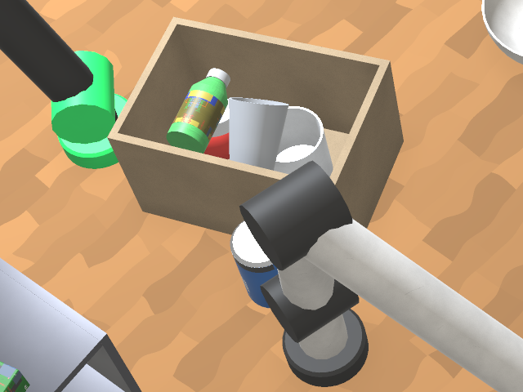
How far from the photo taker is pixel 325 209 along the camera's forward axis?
1.30 metres

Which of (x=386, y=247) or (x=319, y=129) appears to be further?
(x=319, y=129)

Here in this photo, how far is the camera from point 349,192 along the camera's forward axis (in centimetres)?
161.7

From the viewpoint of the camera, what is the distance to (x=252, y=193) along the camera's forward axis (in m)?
1.64

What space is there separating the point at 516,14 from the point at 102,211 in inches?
24.69

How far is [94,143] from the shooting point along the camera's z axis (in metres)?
1.84

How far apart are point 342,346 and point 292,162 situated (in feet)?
0.82

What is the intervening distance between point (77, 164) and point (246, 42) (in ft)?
1.03

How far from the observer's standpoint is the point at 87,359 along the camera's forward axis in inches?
53.43

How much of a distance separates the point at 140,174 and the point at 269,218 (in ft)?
1.49

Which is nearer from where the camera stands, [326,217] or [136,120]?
[326,217]

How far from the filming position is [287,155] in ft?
5.90

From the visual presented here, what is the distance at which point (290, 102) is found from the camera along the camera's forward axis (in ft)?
5.89

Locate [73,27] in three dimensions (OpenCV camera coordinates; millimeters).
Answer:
(-280, -252, 2012)

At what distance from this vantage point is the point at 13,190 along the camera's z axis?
1.86m

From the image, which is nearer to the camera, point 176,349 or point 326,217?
point 326,217

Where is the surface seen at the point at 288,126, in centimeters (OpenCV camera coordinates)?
(3.5, -9.1, 177.0)

